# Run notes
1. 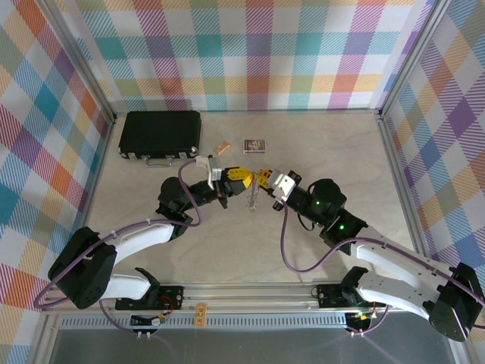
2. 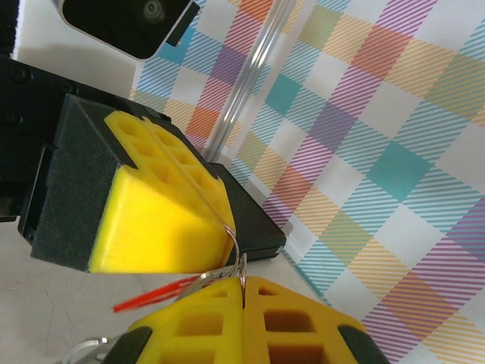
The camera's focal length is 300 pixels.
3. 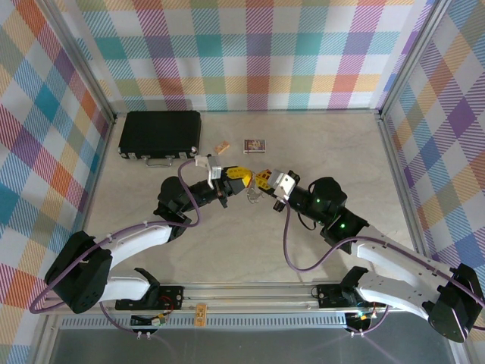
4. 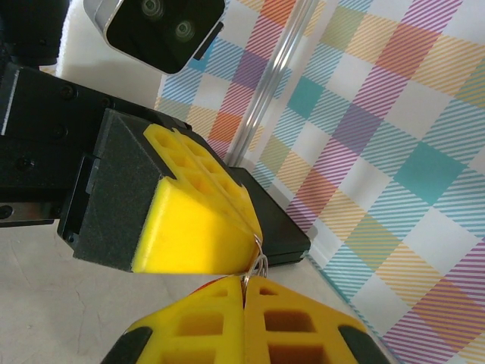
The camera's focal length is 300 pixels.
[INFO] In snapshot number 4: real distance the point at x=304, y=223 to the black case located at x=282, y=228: 14.8 centimetres
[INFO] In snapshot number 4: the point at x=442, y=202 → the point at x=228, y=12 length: 59.8 centimetres
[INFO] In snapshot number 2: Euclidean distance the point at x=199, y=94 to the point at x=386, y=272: 61.6 centimetres
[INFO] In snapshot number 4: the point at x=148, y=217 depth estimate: 9.5 centimetres
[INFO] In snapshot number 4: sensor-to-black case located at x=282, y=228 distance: 62.4 centimetres
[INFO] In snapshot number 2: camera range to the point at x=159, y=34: 12.2 centimetres
